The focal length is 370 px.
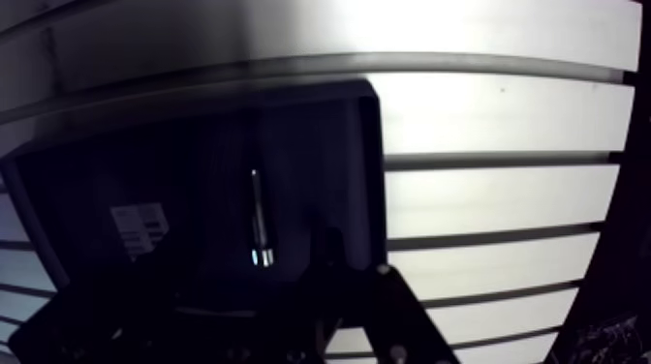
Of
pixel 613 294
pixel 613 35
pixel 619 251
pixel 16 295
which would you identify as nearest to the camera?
pixel 613 35

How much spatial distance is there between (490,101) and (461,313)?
14.4 cm

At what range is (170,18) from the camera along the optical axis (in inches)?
5.88

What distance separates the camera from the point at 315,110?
0.16 m

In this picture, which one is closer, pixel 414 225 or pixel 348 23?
pixel 348 23

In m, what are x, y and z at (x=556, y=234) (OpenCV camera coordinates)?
(0.150, 0.027, 0.202)

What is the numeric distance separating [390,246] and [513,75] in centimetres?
11.5

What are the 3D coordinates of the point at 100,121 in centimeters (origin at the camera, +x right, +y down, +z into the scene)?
(-11.9, -3.8, 17.2)

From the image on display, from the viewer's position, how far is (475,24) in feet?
0.48

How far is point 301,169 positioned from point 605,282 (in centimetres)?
200.7

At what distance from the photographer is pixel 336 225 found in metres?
0.19

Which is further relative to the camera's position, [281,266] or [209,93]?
[281,266]

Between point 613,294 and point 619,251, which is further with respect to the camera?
point 613,294

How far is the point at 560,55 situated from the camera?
5.91 inches

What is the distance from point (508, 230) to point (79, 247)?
0.883 ft

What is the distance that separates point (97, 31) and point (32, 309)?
266mm

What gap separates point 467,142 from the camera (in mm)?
174

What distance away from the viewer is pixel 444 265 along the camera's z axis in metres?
0.21

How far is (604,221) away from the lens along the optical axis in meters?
0.20

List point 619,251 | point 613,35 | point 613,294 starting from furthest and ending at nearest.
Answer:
point 613,294 → point 619,251 → point 613,35

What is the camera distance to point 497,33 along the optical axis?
0.15 metres

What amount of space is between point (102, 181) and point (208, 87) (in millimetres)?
82

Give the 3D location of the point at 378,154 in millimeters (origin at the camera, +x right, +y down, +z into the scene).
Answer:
(24, -16, 153)
